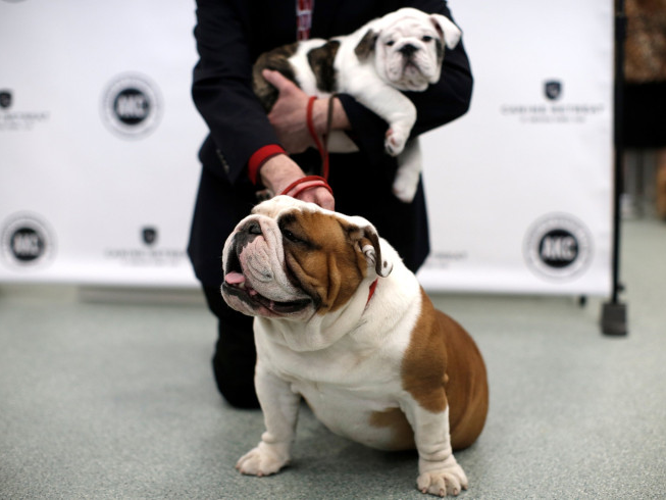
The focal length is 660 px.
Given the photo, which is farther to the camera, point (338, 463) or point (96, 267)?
point (96, 267)

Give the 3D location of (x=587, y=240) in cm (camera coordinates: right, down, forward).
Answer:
(89, -3, 228)

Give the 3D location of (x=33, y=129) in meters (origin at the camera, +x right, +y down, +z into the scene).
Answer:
(-1.12, -0.45, 2.48)

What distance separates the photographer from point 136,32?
2357mm

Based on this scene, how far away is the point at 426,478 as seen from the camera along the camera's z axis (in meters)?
1.10

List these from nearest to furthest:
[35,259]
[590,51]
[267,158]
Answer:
[267,158]
[590,51]
[35,259]

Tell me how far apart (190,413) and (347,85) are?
82cm

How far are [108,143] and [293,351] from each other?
1.68m

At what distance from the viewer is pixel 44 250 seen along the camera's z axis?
2568 millimetres

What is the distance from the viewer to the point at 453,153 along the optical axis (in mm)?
2332

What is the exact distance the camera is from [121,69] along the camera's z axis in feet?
7.85

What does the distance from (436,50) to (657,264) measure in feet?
8.06

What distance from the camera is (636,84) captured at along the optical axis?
4.90 m

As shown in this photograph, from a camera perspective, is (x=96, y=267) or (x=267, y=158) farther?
(x=96, y=267)

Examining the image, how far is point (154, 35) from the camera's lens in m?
2.35

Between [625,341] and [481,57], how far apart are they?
3.43 feet

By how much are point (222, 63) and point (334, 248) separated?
23.3 inches

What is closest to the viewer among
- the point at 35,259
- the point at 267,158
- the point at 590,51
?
the point at 267,158

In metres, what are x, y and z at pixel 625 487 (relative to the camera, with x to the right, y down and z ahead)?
(0.50, 0.41, 1.12)

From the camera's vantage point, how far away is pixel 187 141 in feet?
7.87

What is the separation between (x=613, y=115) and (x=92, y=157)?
186 centimetres

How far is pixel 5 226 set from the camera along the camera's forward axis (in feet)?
8.44
